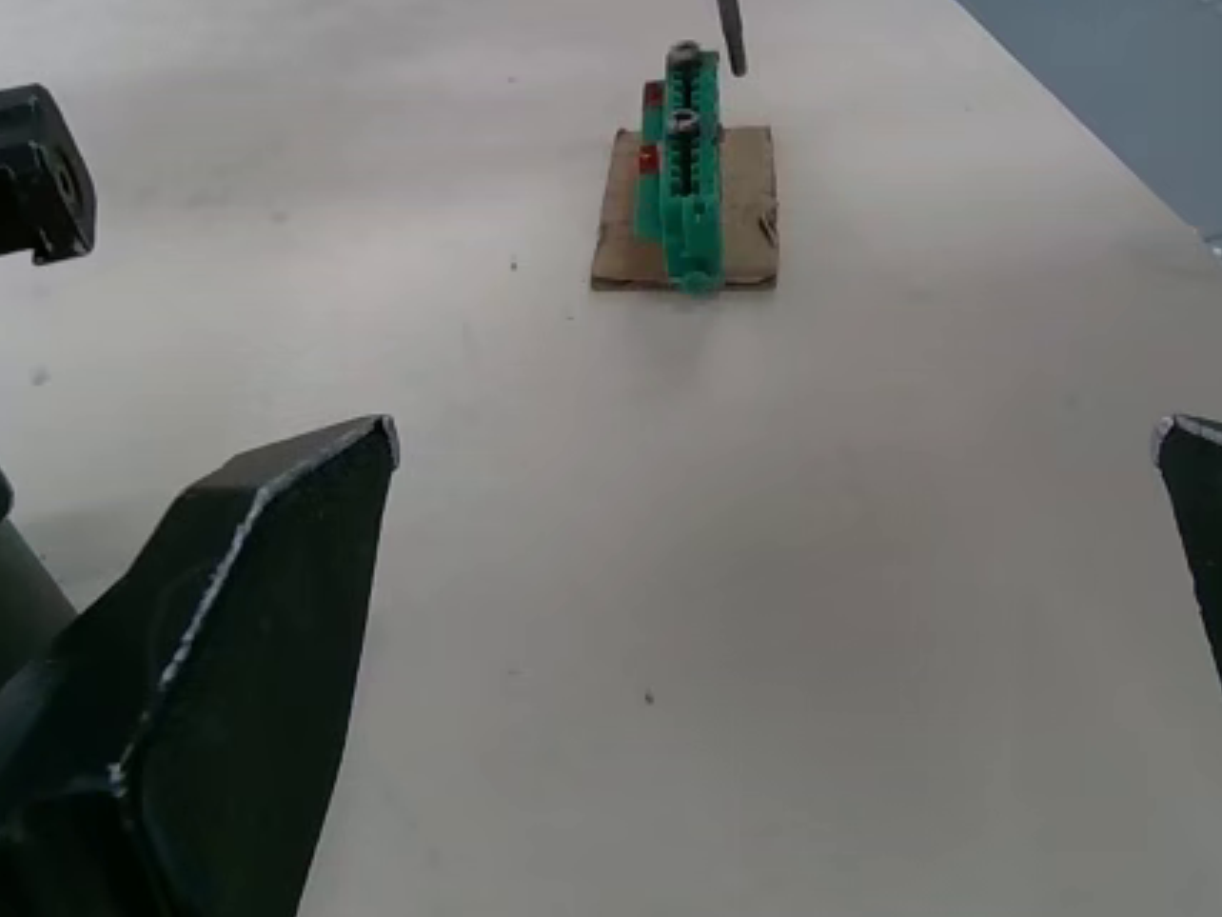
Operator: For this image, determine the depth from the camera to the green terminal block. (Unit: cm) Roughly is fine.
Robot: It's roughly 17 centimetres from the lens.
